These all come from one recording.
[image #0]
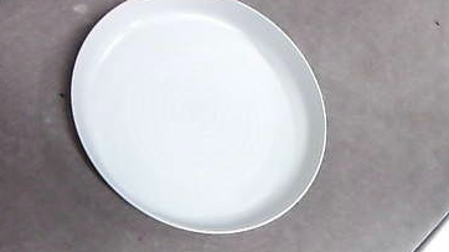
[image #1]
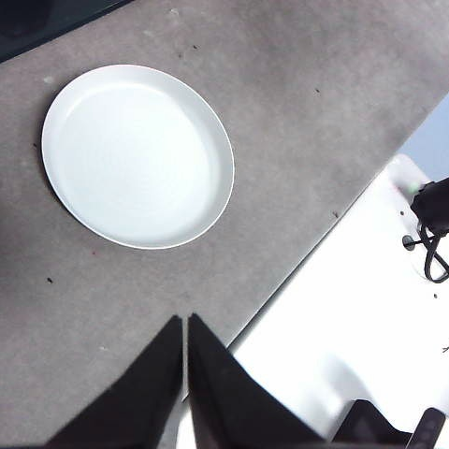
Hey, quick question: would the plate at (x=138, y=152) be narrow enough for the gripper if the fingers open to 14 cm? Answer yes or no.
No

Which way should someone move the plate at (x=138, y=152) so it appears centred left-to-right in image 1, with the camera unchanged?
Right

